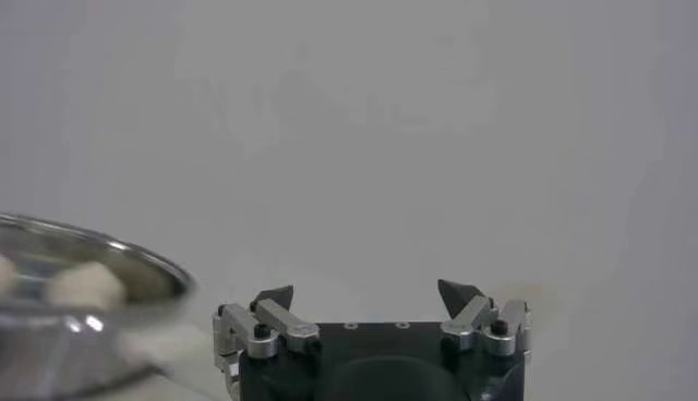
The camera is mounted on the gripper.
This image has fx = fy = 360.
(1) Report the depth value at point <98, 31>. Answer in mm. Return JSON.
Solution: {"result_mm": 755}
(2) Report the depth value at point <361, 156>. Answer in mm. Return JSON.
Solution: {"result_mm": 608}
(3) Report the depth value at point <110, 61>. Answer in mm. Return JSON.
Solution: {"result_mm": 730}
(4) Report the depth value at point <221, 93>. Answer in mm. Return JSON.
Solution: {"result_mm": 681}
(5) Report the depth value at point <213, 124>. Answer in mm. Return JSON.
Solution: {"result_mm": 679}
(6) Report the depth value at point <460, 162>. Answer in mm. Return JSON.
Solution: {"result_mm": 579}
